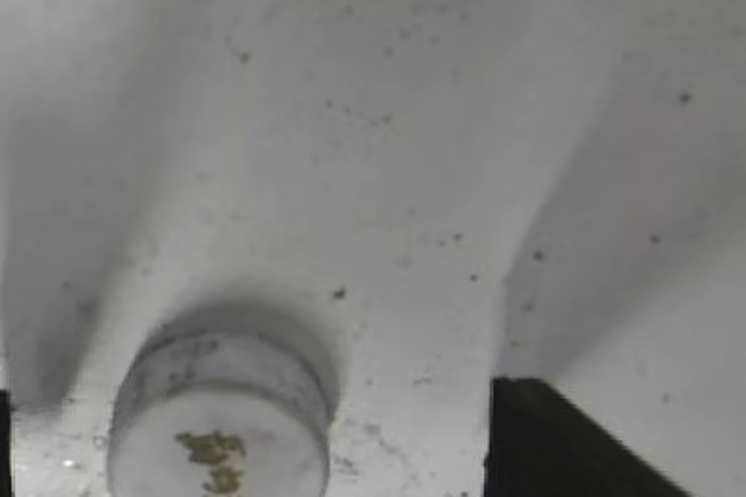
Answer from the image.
camera depth of the white cap at pixel (219,469) (centimeters): 11.6
lateral correction for the white cap at pixel (219,469) (centimeters): 0.4 left
